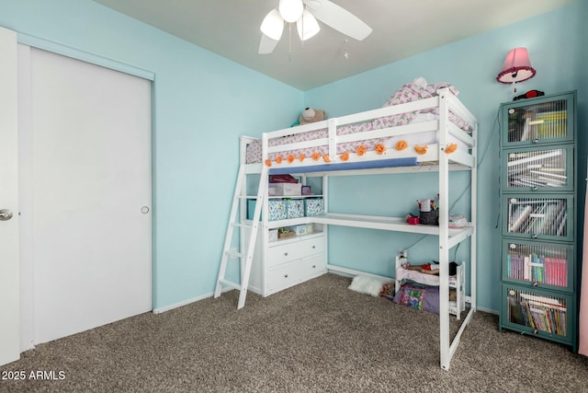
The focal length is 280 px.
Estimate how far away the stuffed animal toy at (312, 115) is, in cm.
345.3
